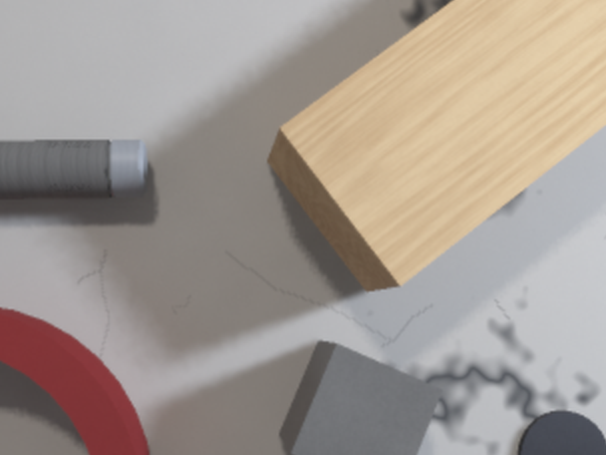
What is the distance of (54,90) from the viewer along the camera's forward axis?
18.1cm

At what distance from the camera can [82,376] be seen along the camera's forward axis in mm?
150

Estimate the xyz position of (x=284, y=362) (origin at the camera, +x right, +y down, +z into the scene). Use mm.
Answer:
(-5, 35, 180)

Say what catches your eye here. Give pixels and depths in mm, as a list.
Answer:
- block [357,416]: 155 mm

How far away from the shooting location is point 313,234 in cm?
18.6

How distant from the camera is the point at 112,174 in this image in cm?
16.7

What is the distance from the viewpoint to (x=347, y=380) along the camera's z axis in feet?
0.511

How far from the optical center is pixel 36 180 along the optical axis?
16.5 centimetres

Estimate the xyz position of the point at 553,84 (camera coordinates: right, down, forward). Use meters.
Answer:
(0.057, -0.032, 0.165)

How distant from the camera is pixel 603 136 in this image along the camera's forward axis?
0.659 ft

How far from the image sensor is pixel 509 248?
0.633 feet
